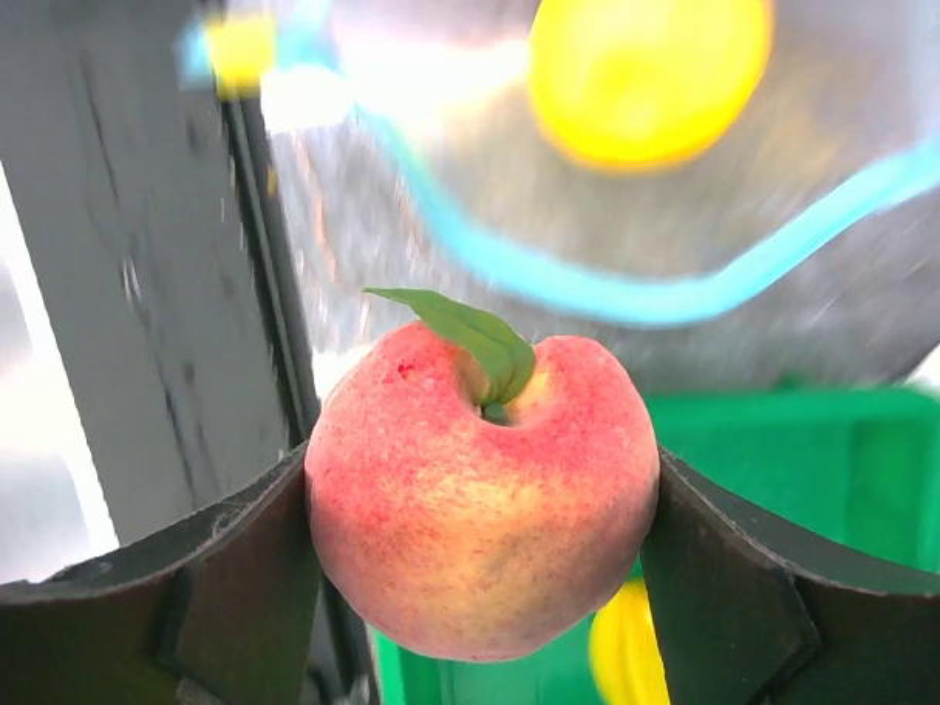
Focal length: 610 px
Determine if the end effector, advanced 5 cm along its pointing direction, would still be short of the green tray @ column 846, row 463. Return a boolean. True
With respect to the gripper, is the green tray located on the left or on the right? right
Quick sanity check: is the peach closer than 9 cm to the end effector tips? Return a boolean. True
